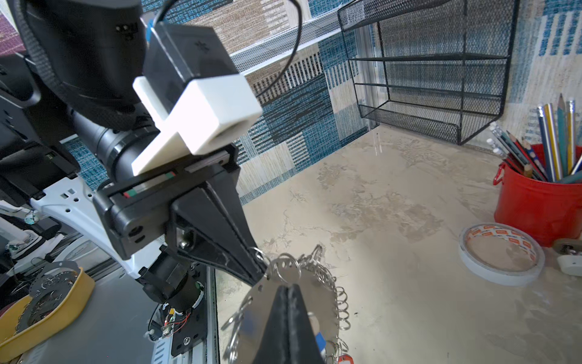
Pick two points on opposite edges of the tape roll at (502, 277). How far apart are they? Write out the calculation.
Physical size ≈ 9.3 cm
Opposite edges: (491, 281), (510, 226)
Apparent size = √((510 − 491)² + (281 − 226)²) = 58 px
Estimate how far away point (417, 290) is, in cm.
33.0
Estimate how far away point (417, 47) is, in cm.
55.6
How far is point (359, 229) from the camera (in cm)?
45.9
